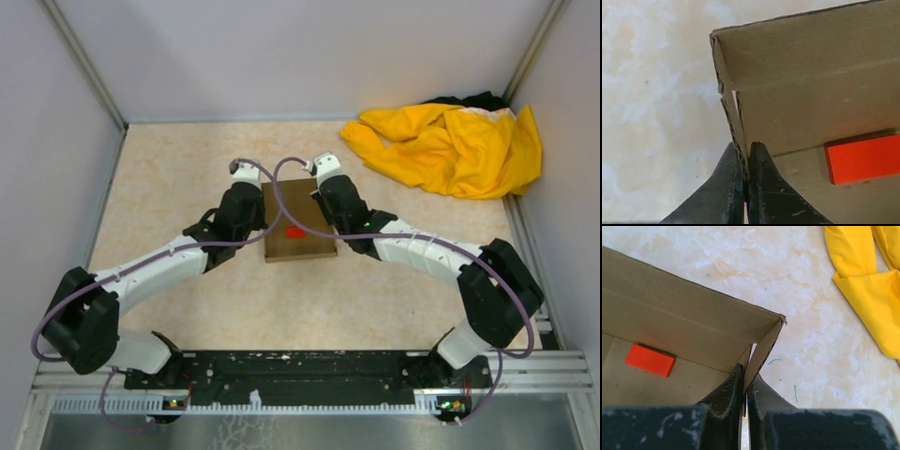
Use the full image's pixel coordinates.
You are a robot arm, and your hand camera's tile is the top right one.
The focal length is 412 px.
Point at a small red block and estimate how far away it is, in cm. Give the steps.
Location: (868, 159)
Edges: (864, 138), (871, 178)
Apparent size = sqrt((871 - 864)^2 + (178 - 138)^2) = 41 px
True size: about 2.6 cm
Distance = focal length * true size / apparent size = 412 * 2.6 / 41 = 26.1 cm
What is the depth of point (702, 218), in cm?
8.0
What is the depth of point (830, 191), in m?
0.269
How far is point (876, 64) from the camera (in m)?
0.161
